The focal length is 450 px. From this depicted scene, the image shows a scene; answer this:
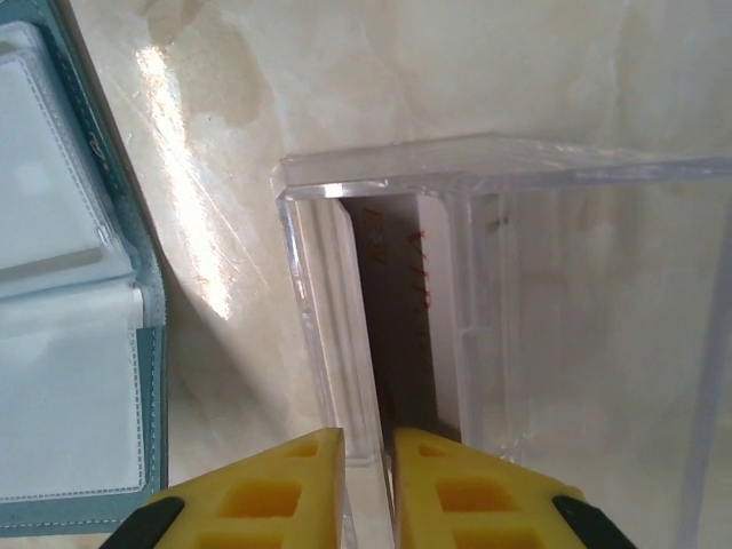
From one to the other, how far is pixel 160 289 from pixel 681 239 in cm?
14.9

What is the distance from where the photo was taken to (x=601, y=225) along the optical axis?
0.385 feet

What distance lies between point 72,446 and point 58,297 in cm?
4.7

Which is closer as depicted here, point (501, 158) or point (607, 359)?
point (501, 158)

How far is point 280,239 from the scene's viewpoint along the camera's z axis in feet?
0.437

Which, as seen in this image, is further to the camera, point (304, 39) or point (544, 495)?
point (304, 39)

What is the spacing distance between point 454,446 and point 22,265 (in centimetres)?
13.9

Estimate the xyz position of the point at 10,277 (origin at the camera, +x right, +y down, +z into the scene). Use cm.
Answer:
(-11.2, -0.1, 14.0)

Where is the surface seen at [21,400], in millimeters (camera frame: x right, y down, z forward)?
(-109, 39, 141)

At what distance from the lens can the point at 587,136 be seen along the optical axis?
4.35 inches

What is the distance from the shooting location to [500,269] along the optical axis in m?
0.126

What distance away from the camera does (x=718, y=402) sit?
0.130 metres

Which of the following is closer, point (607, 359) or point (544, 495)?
point (544, 495)

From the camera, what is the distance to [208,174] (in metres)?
0.129

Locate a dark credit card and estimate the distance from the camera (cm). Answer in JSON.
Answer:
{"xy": [395, 310], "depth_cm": 10.7}

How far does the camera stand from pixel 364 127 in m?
0.118

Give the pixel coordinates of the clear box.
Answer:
(549,172)

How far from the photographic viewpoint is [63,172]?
122 mm

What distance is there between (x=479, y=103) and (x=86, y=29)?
107mm
